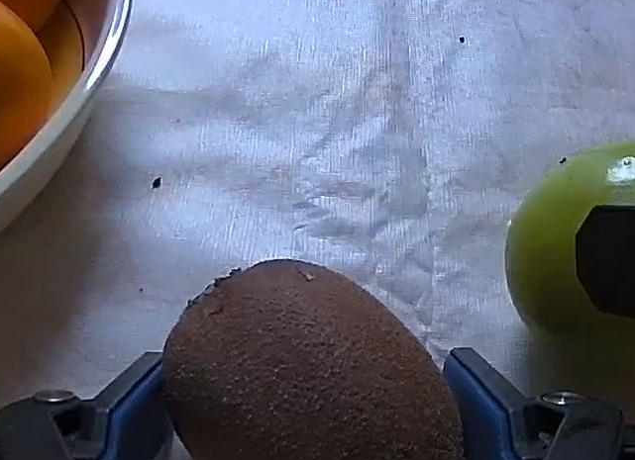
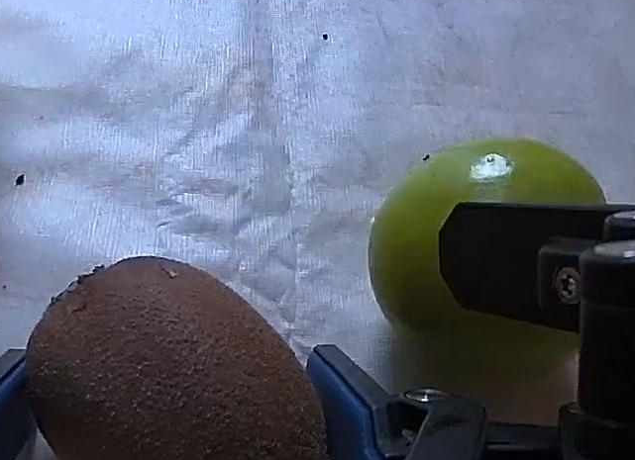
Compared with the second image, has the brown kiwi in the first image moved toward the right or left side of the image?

Right

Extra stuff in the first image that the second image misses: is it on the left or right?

Left

